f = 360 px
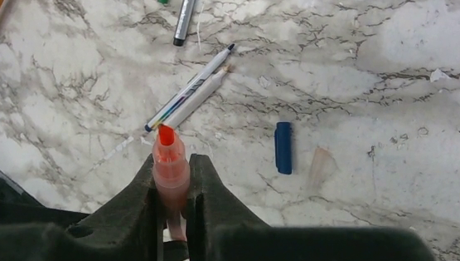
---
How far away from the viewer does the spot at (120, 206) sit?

0.087 meters

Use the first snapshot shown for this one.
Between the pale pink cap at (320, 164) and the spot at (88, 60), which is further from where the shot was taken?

the spot at (88, 60)

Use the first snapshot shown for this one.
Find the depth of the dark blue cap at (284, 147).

0.296 meters

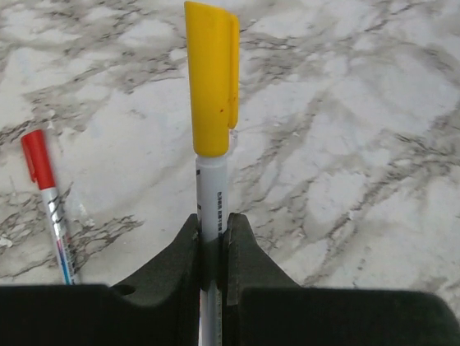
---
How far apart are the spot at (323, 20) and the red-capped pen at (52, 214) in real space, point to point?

0.287 meters

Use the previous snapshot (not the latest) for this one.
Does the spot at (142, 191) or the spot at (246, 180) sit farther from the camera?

the spot at (246, 180)

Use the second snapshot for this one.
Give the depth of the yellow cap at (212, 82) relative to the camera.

0.097 meters

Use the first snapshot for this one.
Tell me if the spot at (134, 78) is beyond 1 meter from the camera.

no

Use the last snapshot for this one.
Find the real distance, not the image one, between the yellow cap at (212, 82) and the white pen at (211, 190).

0.033 meters

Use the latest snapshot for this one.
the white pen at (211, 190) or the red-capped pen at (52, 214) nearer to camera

the white pen

